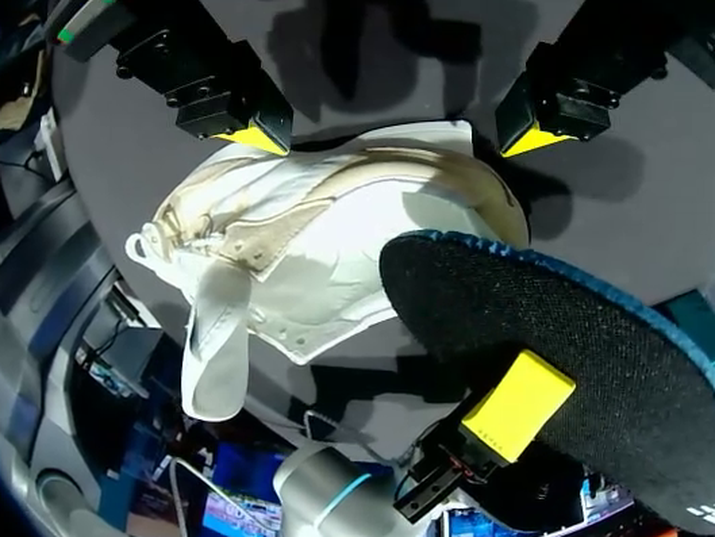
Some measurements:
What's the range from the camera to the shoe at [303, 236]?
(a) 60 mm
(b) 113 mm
(b) 113 mm
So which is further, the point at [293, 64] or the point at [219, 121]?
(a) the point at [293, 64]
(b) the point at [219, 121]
(a) the point at [293, 64]
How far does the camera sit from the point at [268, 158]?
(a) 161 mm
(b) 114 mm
(a) 161 mm
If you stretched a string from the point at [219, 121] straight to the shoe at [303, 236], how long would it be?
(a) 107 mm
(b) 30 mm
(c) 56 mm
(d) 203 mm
(c) 56 mm
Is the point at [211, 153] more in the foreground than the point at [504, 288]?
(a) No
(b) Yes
(a) No
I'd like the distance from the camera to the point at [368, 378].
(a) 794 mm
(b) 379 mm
(b) 379 mm
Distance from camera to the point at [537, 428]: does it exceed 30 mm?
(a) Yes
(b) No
(a) Yes
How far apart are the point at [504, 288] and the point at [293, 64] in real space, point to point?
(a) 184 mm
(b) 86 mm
(a) 184 mm
